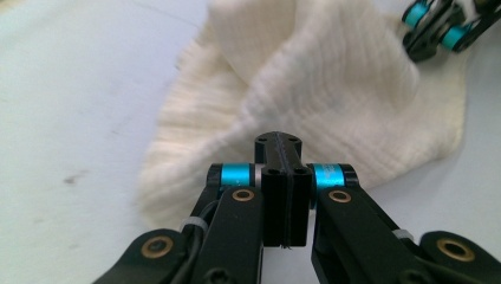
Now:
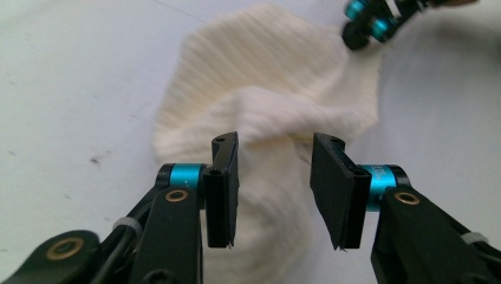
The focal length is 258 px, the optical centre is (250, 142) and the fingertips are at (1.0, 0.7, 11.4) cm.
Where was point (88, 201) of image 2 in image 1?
[57, 226]
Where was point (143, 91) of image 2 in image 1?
[127, 105]
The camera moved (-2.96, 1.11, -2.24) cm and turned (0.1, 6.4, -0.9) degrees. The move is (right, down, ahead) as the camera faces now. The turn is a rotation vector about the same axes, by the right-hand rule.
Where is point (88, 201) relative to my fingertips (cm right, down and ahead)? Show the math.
Same point in image 1: (57, 226)
Lens distortion: small
Corrected for the turn = (57, 226) rotated by (-0.1, -6.4, 0.9) degrees = (6, 231)
Disparity in x = 6 - 88 = -82 px
Pixels from centre = 6 - 250 = -244 px
Depth = (focal length · move right - pixels from centre · move ahead) / disparity = (258 · (-2.96) - (-244) · (-2.24)) / (-82) = (-763.68 - 546.56) / (-82) = -1310.24 / (-82) = 16.0 cm
Right of the camera ≈ -10.2 cm
Down from the camera ≈ 3.7 cm
From the fingertips = (right, down, depth) - fingertips = (-10.2, 3.7, 16.0) - (1.0, 0.7, 11.4) = (-11.2, 3.0, 4.6) cm
Between the fingers? no
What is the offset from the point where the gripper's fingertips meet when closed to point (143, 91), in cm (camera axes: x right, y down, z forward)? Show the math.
Same point in image 1: (127, 105)
Lens distortion: small
Corrected for the turn = (127, 105) rotated by (-0.1, -6.4, 0.9) degrees = (90, 101)
Disparity in x = 90 - 143 = -53 px
Pixels from centre = 90 - 250 = -160 px
Depth = (focal length · move right - pixels from centre · move ahead) / disparity = (258 · (-2.96) - (-160) · (-2.24)) / (-53) = (-763.68 - 358.4) / (-53) = -1122.08 / (-53) = 21.2 cm
Right of the camera = (x - centre x) · depth / focal length = (143 - 250) · 21.2 / 258 = -8.8 cm
Down from the camera = (y - centre y) · depth / focal length = (91 - 142) · 21.2 / 258 = -4.2 cm
From the fingertips = (right, down, depth) - fingertips = (-8.8, -4.2, 21.2) - (1.0, 0.7, 11.4) = (-9.8, -4.9, 9.8) cm
Between the fingers? no
